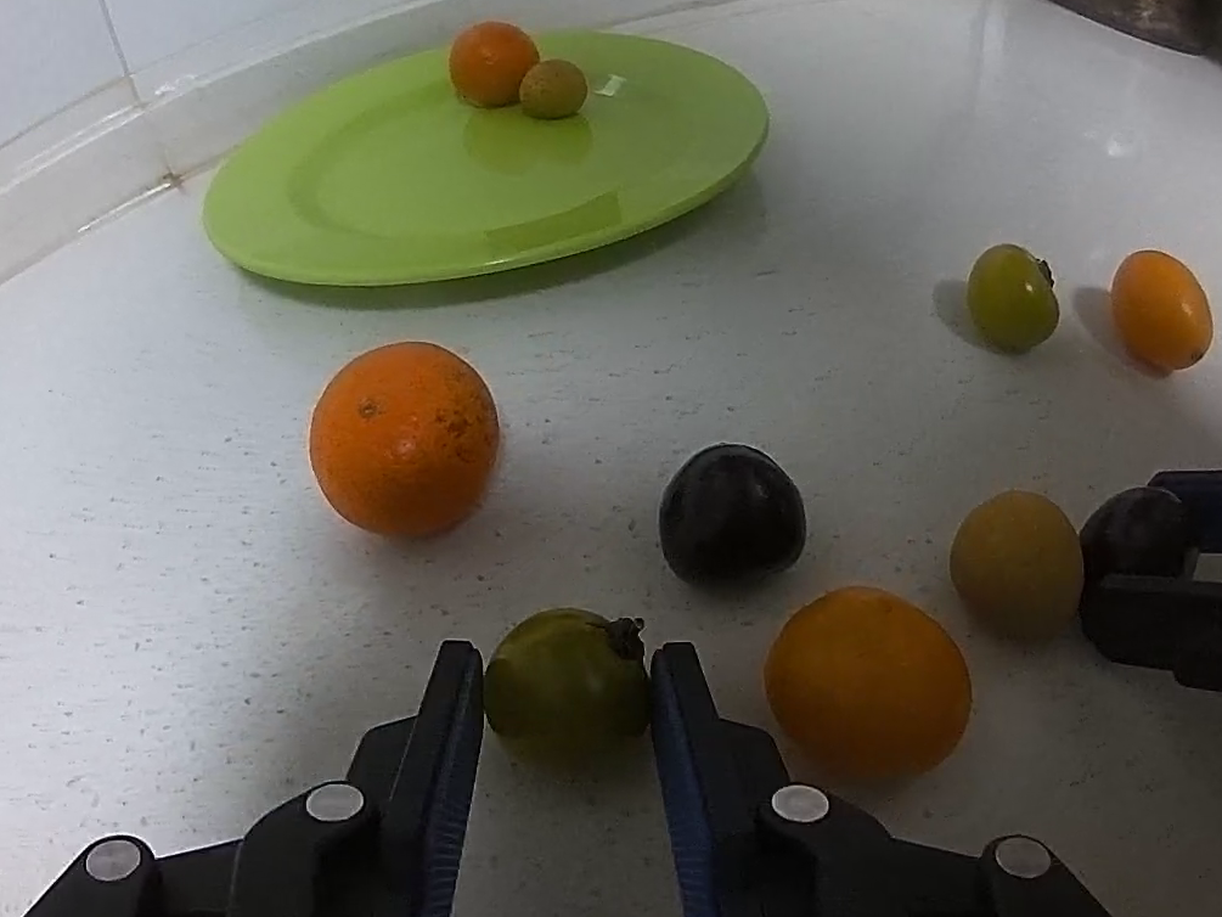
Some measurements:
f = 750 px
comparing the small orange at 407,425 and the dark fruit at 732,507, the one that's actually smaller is the dark fruit.
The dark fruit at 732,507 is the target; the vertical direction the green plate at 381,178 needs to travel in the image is down.
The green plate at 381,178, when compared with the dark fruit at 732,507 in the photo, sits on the left.
